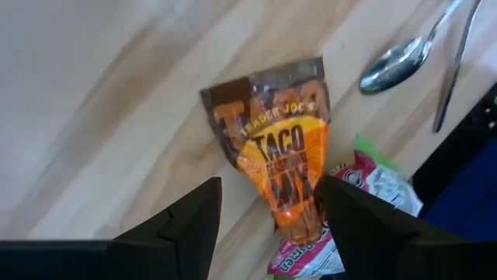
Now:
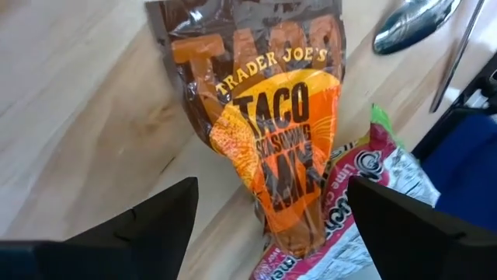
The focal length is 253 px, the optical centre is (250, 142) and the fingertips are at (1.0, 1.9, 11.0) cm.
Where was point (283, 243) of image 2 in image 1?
[287, 235]
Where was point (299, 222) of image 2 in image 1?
[297, 220]
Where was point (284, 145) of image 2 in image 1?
[287, 166]
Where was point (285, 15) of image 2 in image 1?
[283, 85]
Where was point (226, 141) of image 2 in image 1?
[246, 165]
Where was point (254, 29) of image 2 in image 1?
[263, 95]
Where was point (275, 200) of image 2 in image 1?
[279, 203]
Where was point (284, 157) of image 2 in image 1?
[286, 174]
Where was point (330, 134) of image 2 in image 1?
[320, 158]
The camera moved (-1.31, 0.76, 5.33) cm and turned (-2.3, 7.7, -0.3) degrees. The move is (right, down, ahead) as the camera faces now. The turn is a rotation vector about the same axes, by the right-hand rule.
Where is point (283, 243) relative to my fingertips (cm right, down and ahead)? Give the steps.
Same point in image 1: (287, 235)
Lens distortion: small
Corrected for the turn = (287, 235) rotated by (2.3, -7.7, 0.3) degrees = (252, 223)
Shift in x = 252 - 283 = -31 px
Pixels from centre = 252 - 250 = 2 px
Depth = (focal length * move right - pixels from centre * move ahead) / shift = (253 * (-1.31) - 2 * 5.33) / (-31) = (-331.43 - 10.66) / (-31) = -342.09 / (-31) = 11.0 cm
Right of the camera = (x - centre x) * depth / focal length = (283 - 250) * 11.0 / 253 = 1.4 cm
Down from the camera = (y - centre y) * depth / focal length = (243 - 142) * 11.0 / 253 = 4.4 cm
From the fingertips = (right, down, depth) - fingertips = (1.4, 4.4, 11.0) - (1.0, 1.9, 11.0) = (0.4, 2.5, 0.0) cm
If I closed now, would that point be between the fingertips? no
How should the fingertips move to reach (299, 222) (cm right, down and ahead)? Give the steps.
Same point in image 1: (297, 220)
Lens distortion: small
Corrected for the turn = (297, 220) rotated by (2.3, -7.7, 0.3) degrees = (262, 208)
Shift in x = 262 - 299 = -37 px
Pixels from centre = 262 - 250 = 12 px
Depth = (focal length * move right - pixels from centre * move ahead) / shift = (253 * (-1.31) - 12 * 5.33) / (-37) = (-331.43 - 63.96) / (-37) = -395.39 / (-37) = 10.7 cm
Right of the camera = (x - centre x) * depth / focal length = (299 - 250) * 10.7 / 253 = 2.1 cm
Down from the camera = (y - centre y) * depth / focal length = (222 - 142) * 10.7 / 253 = 3.4 cm
From the fingertips = (right, down, depth) - fingertips = (2.1, 3.4, 10.7) - (1.0, 1.9, 11.0) = (1.1, 1.5, -0.3) cm
If I closed now, would that point be between the fingertips? maybe
